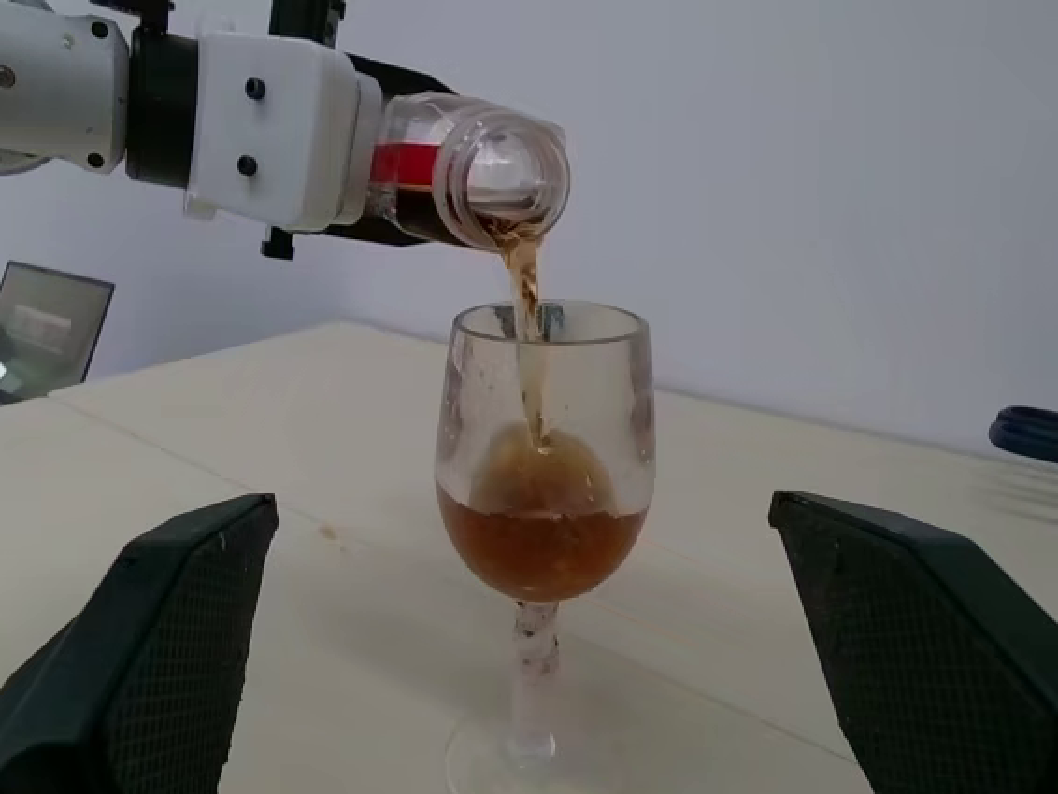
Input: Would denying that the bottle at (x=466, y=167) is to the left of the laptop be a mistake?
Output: No.
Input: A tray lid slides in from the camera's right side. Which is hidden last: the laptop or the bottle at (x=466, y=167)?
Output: The laptop.
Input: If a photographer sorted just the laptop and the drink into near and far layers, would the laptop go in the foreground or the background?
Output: The background.
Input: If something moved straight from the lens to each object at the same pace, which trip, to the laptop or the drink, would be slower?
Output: The laptop.
